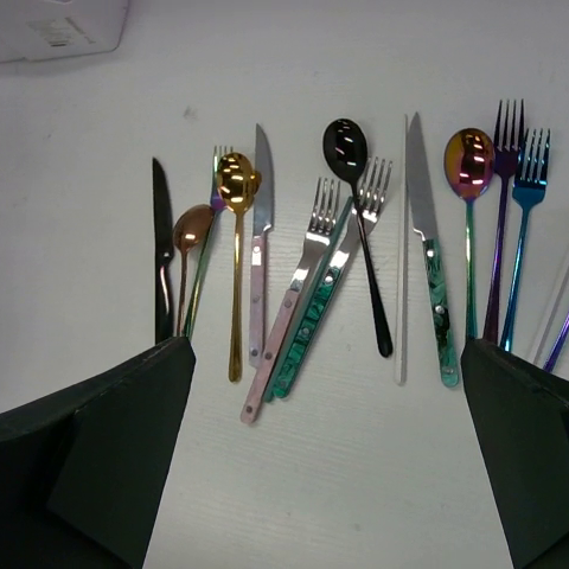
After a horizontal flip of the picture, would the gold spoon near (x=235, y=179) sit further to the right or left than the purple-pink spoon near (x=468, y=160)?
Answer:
right
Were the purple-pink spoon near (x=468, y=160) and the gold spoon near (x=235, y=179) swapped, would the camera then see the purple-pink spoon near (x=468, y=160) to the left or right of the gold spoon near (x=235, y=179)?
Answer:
left
